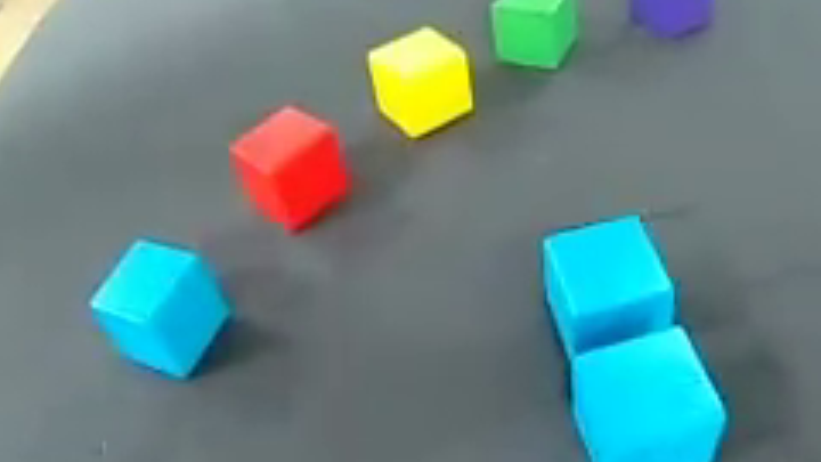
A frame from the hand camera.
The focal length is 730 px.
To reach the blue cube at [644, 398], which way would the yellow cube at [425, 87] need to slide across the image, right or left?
right
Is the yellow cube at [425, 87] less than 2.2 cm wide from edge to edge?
no
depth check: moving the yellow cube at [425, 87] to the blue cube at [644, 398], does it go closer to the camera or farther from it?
closer
